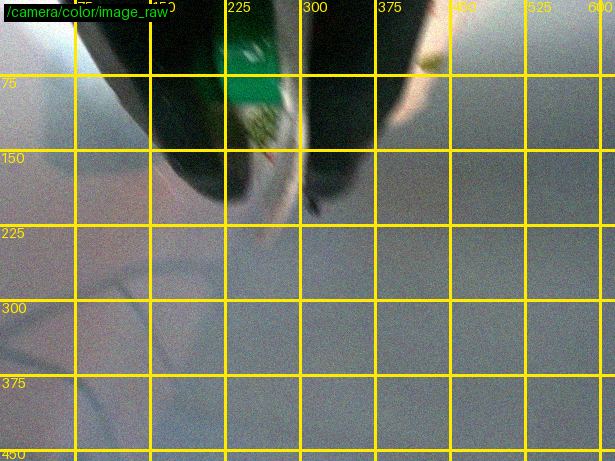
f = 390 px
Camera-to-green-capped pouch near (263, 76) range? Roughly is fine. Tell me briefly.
Maybe 3 inches.
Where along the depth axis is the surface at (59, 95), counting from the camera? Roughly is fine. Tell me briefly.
7 inches from the camera.
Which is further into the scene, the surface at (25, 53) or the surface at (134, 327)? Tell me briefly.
Probably the surface at (134, 327).
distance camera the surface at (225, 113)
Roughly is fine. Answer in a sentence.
The depth is 3 inches.
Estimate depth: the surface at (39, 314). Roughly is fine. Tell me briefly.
Around 7 inches.
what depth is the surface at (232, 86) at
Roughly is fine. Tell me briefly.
Roughly 3 inches.
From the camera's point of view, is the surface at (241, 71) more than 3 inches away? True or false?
false
